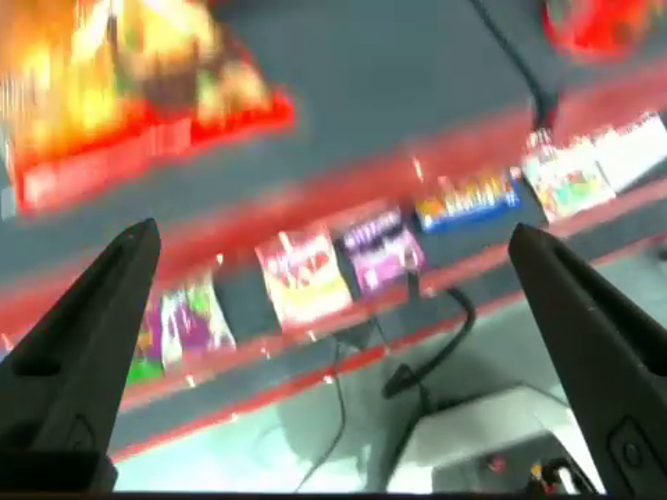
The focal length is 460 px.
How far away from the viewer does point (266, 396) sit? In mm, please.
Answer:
roughly 981 millimeters
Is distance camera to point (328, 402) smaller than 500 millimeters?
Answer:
no
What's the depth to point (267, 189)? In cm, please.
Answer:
roughly 27.4 centimeters
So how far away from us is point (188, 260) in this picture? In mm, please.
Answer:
roughly 272 millimeters
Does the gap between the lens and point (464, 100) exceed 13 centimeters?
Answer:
yes
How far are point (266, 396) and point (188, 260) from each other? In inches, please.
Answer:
roughly 30.6 inches
